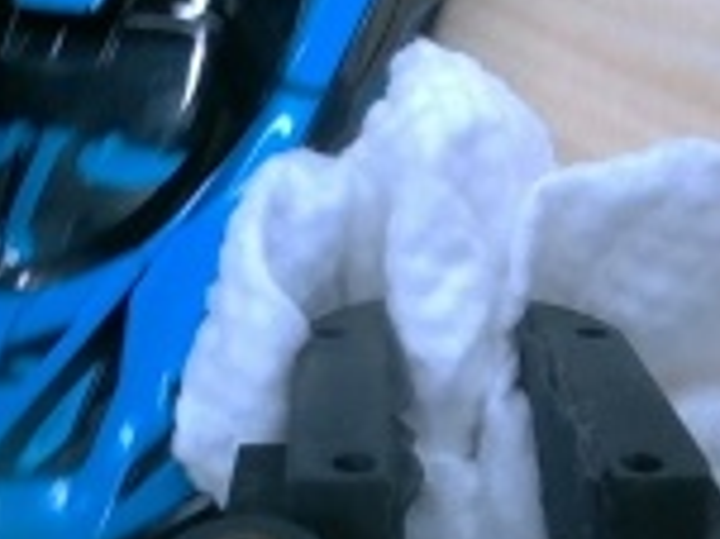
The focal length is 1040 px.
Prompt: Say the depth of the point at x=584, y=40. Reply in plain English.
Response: It's roughly 14.7 cm from the lens.

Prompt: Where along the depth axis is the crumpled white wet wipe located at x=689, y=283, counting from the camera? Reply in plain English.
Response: Approximately 8.9 cm.

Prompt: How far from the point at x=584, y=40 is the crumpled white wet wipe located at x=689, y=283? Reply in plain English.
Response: approx 6.7 cm

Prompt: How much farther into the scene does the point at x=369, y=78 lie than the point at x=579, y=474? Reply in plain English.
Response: 5.9 cm, approximately.

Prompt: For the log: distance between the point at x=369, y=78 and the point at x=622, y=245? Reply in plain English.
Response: Estimated: 4.9 cm.

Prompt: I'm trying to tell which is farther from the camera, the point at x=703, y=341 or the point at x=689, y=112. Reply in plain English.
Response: The point at x=689, y=112 is further.

